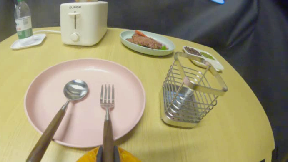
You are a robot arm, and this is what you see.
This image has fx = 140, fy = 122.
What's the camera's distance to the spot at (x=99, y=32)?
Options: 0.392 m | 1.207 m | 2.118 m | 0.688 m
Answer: 0.392 m
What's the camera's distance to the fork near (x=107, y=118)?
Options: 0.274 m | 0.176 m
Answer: 0.176 m
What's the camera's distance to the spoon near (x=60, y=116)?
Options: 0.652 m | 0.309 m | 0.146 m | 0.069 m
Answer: 0.146 m
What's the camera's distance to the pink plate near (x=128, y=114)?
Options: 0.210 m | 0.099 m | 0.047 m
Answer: 0.210 m
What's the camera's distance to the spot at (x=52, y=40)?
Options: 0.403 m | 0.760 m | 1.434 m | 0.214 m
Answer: 0.403 m
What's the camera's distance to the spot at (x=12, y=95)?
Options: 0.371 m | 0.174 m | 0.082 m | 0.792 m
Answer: 0.174 m
